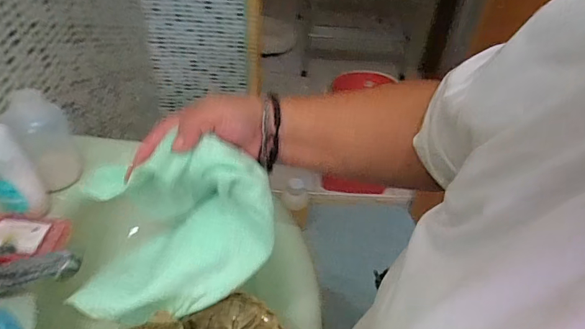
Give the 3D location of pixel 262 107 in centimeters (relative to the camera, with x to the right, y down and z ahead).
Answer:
(-2.6, -5.0, 37.4)

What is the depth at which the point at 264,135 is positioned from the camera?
378 mm

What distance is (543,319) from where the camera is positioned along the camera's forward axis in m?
0.168

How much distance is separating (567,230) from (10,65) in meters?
0.624

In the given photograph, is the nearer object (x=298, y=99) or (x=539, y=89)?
(x=539, y=89)

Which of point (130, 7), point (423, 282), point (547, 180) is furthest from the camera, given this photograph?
point (130, 7)

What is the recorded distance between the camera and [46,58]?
0.633m

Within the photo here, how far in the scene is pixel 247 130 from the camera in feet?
1.204

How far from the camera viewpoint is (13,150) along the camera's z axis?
1.468 feet

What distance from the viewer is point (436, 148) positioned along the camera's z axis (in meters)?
0.324

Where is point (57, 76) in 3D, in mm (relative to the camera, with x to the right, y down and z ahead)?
(-354, -134, 661)

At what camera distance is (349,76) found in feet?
4.430

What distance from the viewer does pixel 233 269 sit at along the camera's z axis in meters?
0.375

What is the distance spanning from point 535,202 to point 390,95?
0.708 feet

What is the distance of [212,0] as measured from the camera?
105.1cm

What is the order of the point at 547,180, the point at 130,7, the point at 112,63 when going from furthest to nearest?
the point at 130,7, the point at 112,63, the point at 547,180

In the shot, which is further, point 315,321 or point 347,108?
point 315,321

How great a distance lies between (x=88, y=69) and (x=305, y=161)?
0.542m

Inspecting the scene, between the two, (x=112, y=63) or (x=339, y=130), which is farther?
(x=112, y=63)

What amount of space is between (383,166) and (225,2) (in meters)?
0.810

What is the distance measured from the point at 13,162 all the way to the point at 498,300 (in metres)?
0.462

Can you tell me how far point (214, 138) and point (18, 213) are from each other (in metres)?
0.266

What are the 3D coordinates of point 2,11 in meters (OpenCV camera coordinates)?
(-0.354, -0.188, 0.536)
